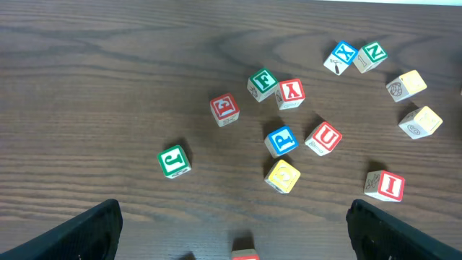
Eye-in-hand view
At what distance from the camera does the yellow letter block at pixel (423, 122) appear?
About 31.0 centimeters.

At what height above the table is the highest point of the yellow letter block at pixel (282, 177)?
Its top is 3.0 centimeters up.

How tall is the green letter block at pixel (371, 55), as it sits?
It stands 3.0 centimeters high.

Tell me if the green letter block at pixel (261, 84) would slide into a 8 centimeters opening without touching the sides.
yes

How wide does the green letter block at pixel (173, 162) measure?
3.1 centimeters or so.

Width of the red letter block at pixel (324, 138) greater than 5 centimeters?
no

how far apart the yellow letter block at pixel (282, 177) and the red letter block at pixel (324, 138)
Around 7.5 centimeters.

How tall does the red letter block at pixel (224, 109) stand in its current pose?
It's 3.1 centimeters tall.

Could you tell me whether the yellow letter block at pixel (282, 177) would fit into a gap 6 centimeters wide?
yes

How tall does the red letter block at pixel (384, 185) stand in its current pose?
Its top is 3.0 centimeters up.

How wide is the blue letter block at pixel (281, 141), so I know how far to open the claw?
The blue letter block at pixel (281, 141): about 3.6 centimeters.

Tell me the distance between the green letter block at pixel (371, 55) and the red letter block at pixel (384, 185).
Approximately 18.3 centimeters.

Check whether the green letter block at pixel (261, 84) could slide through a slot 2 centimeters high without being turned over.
no

